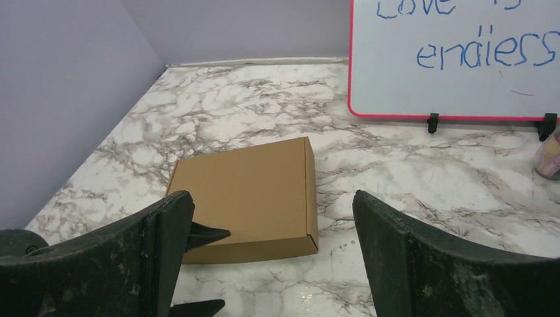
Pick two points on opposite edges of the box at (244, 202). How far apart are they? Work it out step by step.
Real size ≈ 19.4 cm
Edge pixels: (235, 150), (255, 261)
Apparent size = √((255 − 235)² + (261 − 150)²) = 113 px
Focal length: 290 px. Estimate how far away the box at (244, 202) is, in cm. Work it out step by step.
Distance from the camera = focal length × real size / apparent size = 290 × 19.4 / 113 = 49.8 cm
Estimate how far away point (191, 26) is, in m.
0.829
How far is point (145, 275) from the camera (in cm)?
9.9
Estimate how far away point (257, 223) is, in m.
0.414
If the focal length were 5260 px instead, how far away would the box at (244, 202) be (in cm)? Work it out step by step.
Distance from the camera = focal length × real size / apparent size = 5260 × 19.4 / 113 = 903.0 cm
